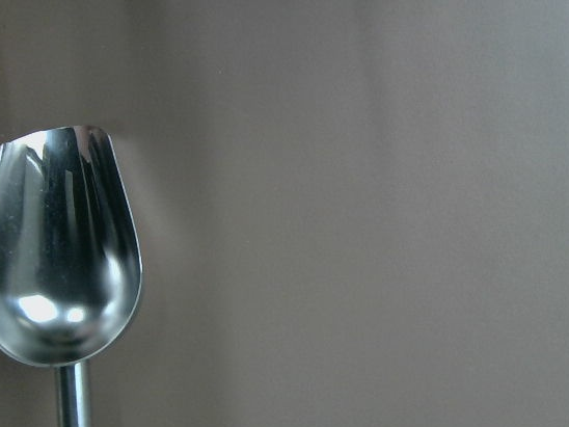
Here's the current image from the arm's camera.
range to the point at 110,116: 323 millimetres
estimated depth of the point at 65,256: 309 millimetres
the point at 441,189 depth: 325 millimetres
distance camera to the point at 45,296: 302 millimetres
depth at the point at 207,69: 322 millimetres
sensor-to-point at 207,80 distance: 322 millimetres
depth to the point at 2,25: 321 millimetres
